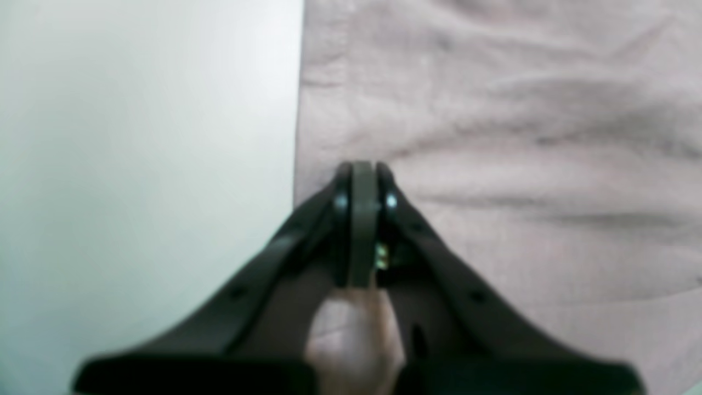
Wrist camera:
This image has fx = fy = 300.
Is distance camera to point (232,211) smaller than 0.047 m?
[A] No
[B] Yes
A

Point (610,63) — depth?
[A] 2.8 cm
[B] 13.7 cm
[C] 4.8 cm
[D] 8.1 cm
B

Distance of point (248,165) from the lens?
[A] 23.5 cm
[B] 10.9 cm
B

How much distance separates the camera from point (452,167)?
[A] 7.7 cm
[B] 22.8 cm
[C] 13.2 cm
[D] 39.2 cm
C

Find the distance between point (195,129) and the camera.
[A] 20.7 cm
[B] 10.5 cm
B

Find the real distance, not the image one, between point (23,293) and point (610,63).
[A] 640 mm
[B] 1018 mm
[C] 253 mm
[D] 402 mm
C

